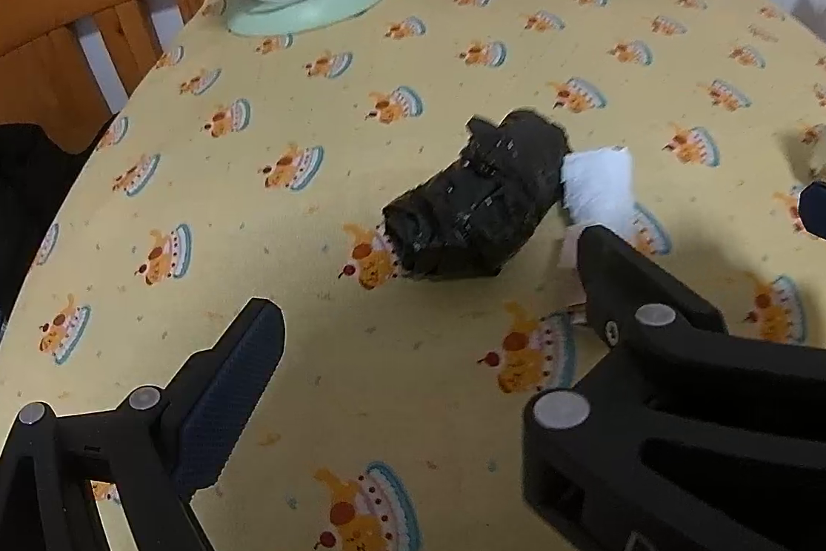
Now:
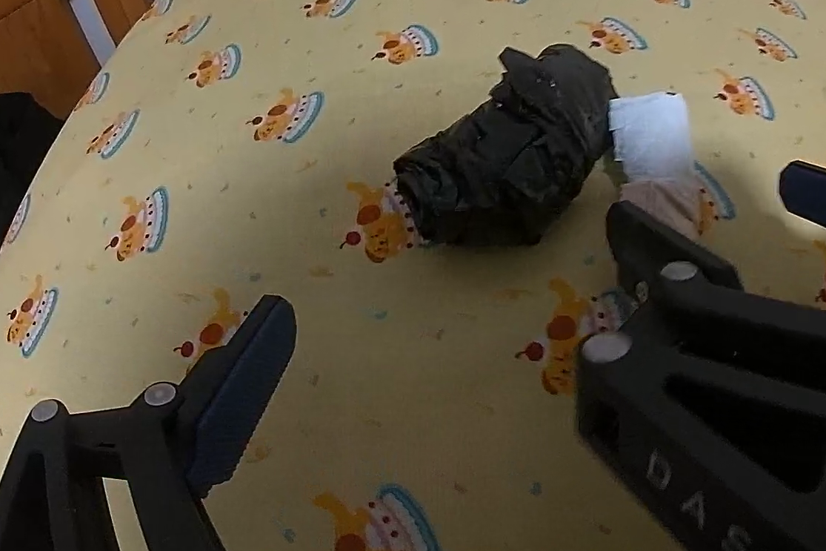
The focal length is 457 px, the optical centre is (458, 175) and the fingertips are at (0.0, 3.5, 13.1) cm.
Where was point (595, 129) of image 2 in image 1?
[547, 182]
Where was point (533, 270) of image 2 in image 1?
[492, 296]
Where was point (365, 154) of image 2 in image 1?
[359, 201]
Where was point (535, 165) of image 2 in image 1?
[493, 213]
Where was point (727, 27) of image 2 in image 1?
[685, 80]
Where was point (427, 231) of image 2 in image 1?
[408, 264]
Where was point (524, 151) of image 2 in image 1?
[485, 201]
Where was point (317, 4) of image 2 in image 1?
[317, 64]
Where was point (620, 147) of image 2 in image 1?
[569, 196]
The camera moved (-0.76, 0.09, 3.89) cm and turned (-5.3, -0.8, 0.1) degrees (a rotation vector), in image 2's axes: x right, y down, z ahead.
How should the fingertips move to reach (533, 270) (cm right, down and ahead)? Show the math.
In image 1: (492, 296)
Lens distortion: small
With the camera's turn undone = (492, 296) rotated by (5.3, 0.8, -0.1) degrees = (498, 252)
Parallax in x = 498 - 533 = -35 px
Pixels from centre = 498 - 458 = 40 px
Depth = (focal length * move right - pixels from centre * move ahead) / parallax = (457 * (-0.76) - 40 * 3.89) / (-35) = (-347.32 - 155.6) / (-35) = -502.92 / (-35) = 14.4 cm
Right of the camera = (x - centre x) * depth / focal length = (533 - 458) * 14.4 / 457 = 2.4 cm
Down from the camera = (y - centre y) * depth / focal length = (270 - 175) * 14.4 / 457 = 3.0 cm
Offset = (right, down, depth) - fingertips = (2.4, 3.0, 14.4) - (0.0, 3.5, 13.1) = (2.4, -0.5, 1.3) cm
Is that point where the fingertips would close? maybe
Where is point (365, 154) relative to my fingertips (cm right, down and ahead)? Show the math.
In image 1: (359, 201)
Lens distortion: small
With the camera's turn undone = (359, 201) rotated by (5.3, 0.8, -0.1) degrees = (366, 159)
Parallax in y = 159 - 154 = 5 px, too small to triangulate
Depth by eye ~ 18.8 cm
Right of the camera = (x - centre x) * depth / focal length = (365 - 458) * 18.8 / 457 = -3.8 cm
Down from the camera = (y - centre y) * depth / focal length = (154 - 175) * 18.8 / 457 = -0.9 cm
Offset = (right, down, depth) - fingertips = (-3.8, -0.9, 18.8) - (0.0, 3.5, 13.1) = (-3.8, -4.4, 5.7) cm
Is that point where the fingertips would close? no
